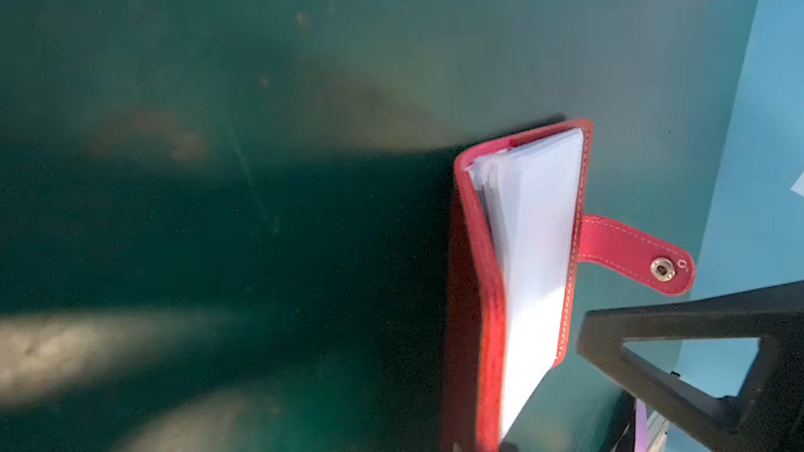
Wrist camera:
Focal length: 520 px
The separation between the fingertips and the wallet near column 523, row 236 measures 0.069 metres.
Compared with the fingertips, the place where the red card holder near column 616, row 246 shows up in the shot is higher.
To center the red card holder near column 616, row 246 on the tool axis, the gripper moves 0.055 metres to the right and 0.037 metres down.
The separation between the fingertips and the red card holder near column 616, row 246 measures 0.125 metres.
